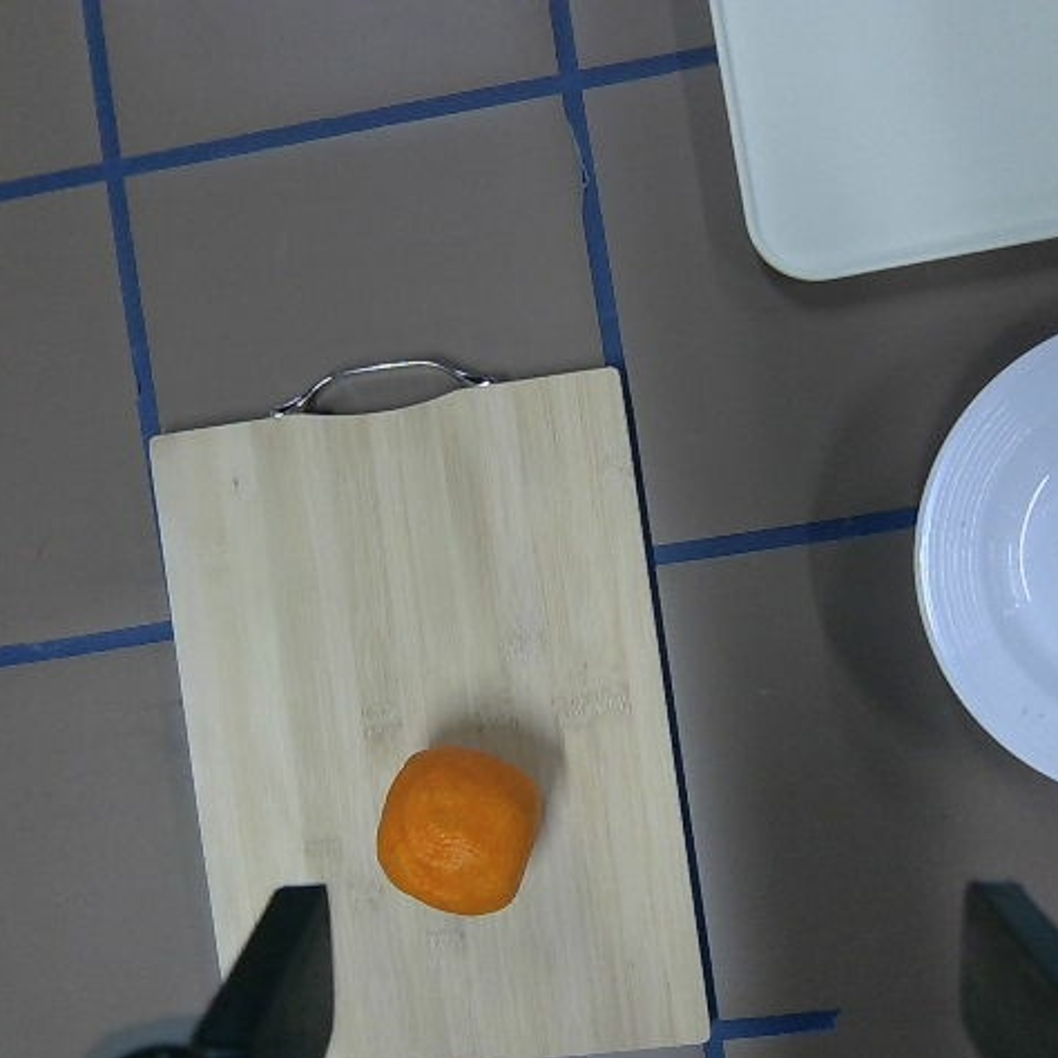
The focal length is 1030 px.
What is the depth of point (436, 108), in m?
0.52
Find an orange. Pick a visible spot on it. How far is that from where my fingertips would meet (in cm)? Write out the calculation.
Where the fingertips would meet: at (637, 911), depth ≈ 16.0 cm
Orange: at (458, 833), depth ≈ 44.5 cm
Ahead = object depth - fingertip depth = 44.5 - 16.0 = 28.5 cm
Right of the fingertips ≈ -5.5 cm
Down from the fingertips ≈ 6.9 cm
Straight-line distance = √(ahead² + right² + down²) = √(28.5² + (-5.5)² + 6.9²) = 29.8 cm
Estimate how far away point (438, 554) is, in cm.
51.6
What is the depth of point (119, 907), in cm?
54.2
